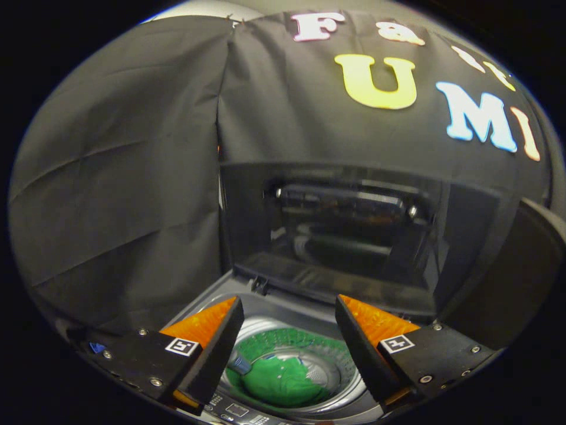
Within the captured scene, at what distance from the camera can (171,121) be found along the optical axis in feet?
1.684

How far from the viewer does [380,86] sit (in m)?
0.501

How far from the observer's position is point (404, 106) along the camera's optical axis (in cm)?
49.6

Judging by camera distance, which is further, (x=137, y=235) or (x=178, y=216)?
(x=178, y=216)

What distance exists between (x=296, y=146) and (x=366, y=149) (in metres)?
0.250

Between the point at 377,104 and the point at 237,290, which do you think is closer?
the point at 237,290

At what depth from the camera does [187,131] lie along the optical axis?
0.569 meters

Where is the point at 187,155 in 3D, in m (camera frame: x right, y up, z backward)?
(-0.336, 0.230, -0.592)

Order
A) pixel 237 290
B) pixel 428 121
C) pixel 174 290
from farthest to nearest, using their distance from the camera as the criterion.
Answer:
pixel 174 290 → pixel 428 121 → pixel 237 290

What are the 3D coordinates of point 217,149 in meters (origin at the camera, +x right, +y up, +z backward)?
(-0.251, 0.279, -0.676)

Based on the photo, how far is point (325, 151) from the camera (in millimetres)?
648

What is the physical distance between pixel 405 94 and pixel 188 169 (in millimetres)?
856

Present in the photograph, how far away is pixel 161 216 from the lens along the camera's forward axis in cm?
56.5

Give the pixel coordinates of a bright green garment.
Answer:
[286,378]

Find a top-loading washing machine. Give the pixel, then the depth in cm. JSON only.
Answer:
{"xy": [286, 309], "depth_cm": 29.9}

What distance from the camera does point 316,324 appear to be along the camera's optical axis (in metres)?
0.264

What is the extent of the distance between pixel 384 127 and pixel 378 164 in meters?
0.163

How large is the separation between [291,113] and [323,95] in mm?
148

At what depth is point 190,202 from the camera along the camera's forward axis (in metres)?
0.635
